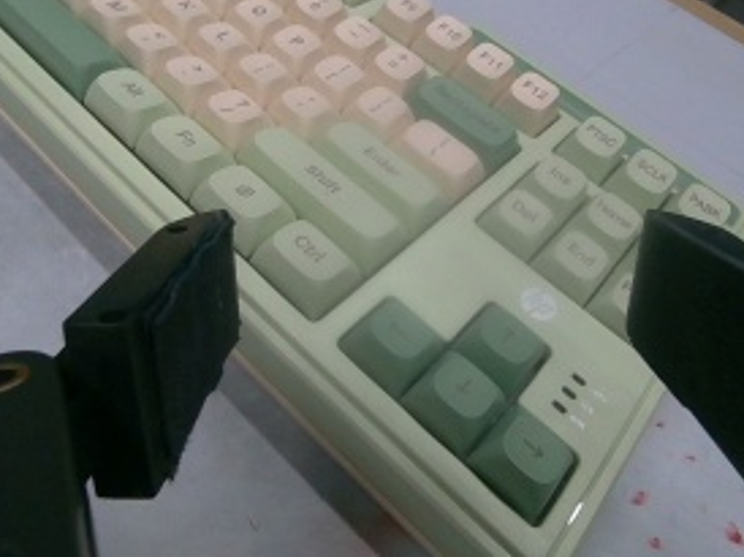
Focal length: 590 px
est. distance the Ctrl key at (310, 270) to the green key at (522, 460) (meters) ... 0.06
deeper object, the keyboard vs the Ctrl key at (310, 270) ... keyboard
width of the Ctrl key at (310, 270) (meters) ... 0.02
